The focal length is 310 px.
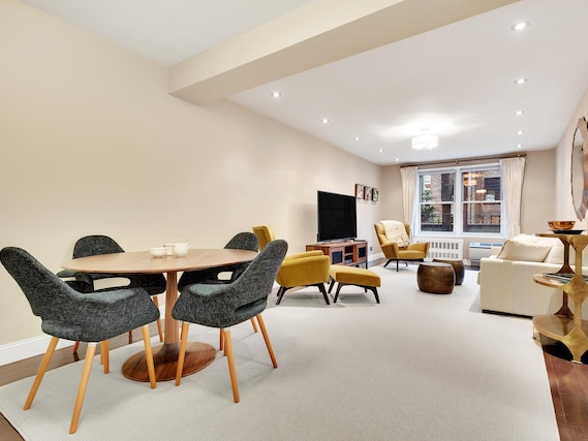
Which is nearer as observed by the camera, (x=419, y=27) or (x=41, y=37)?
(x=419, y=27)

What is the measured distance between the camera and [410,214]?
7971 millimetres

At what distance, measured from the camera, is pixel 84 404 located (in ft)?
5.75

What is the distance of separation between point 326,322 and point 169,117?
2704 mm

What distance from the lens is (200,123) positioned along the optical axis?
12.1 feet

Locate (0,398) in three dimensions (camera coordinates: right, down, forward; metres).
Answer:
(-1.66, 1.01, 1.83)

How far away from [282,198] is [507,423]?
3.90m

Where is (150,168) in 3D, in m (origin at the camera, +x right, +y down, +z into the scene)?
(-1.45, -0.52, 3.19)

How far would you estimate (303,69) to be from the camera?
2.73 m

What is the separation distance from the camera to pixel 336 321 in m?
3.06

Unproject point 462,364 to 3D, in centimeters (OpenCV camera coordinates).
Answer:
(120, 102, 213)

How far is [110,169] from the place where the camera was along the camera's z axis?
289cm

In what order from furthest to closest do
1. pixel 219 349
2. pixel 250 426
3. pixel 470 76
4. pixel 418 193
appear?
pixel 418 193 → pixel 470 76 → pixel 219 349 → pixel 250 426

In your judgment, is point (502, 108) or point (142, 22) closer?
point (142, 22)

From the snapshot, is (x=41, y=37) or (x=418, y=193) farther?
(x=418, y=193)

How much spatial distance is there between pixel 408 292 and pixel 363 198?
3549mm

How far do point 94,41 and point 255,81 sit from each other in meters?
1.42

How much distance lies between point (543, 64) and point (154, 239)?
4.26 m

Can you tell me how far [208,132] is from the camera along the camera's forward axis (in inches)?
148

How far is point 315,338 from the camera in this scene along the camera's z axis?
2.64m

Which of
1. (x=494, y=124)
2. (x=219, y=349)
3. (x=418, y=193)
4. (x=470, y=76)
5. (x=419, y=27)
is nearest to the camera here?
(x=419, y=27)

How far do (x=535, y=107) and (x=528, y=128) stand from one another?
1080mm

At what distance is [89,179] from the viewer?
9.07 ft
